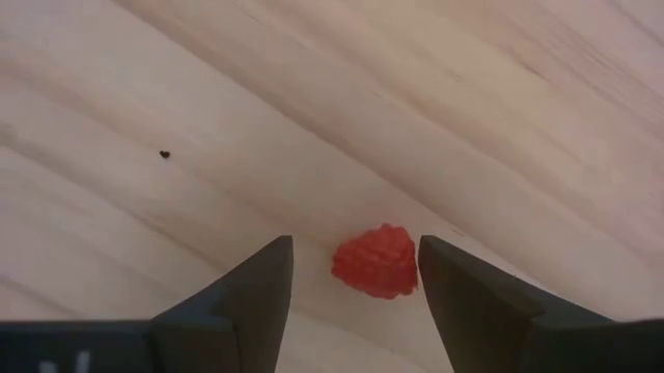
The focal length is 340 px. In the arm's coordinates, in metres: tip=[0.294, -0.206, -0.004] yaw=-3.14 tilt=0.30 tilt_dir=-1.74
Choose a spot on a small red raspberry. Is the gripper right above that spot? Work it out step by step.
Small red raspberry: pixel (378, 262)
Going straight down, the gripper lands at: (361, 245)
Offset right in the picture ≈ 0.005 m
Offset up in the picture ≈ -0.005 m
Picture right, in the arm's axes = (cos(yaw), sin(yaw)) = (cos(-3.14), sin(-3.14)) = (-1.000, -0.002)
Picture up, in the arm's axes = (-sin(yaw), cos(yaw)) = (0.002, -1.000)
Move = offset right × picture right + offset up × picture up = 0.005 × (-1.000, -0.002) + (-0.005) × (0.002, -1.000) = (-0.005, 0.005) m
Goal = tip + move = (0.294, -0.206) + (-0.005, 0.005) = (0.289, -0.201) m
Length of the move = √((-0.005)² + 0.005²) = 0.007 m
Lined up (within 0.02 m)? 0.007 < 0.02, so yes
